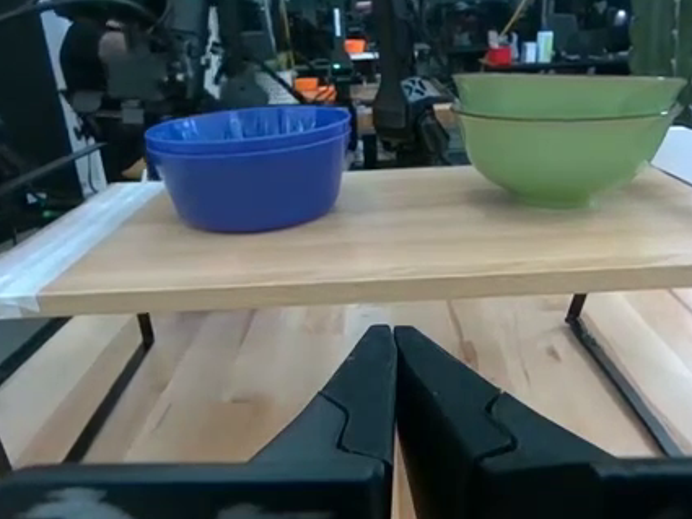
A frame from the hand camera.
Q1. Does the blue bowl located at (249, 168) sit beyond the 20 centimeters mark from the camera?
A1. yes

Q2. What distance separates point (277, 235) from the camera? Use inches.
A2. 11.1 inches

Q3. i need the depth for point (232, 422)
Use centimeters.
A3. 36.6 centimeters

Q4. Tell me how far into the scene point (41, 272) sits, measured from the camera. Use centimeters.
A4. 25.3 centimeters

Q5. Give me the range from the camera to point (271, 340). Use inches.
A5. 17.8 inches

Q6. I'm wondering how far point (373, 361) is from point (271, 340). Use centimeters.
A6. 37.6 centimeters

